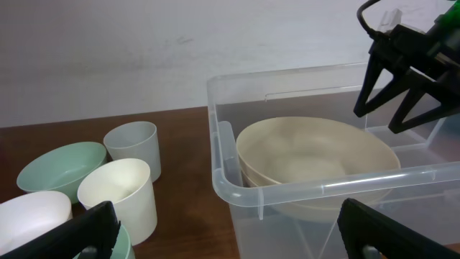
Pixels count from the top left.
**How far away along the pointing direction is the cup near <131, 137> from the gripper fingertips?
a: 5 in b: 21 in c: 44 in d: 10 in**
d

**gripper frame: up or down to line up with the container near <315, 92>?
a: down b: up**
a

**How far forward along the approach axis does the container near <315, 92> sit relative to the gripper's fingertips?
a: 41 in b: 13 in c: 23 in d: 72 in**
b

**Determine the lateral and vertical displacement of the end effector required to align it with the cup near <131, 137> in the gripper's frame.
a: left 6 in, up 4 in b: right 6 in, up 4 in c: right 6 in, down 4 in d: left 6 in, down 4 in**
d

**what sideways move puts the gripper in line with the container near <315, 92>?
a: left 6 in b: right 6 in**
b

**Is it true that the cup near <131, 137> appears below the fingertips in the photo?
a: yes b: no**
b

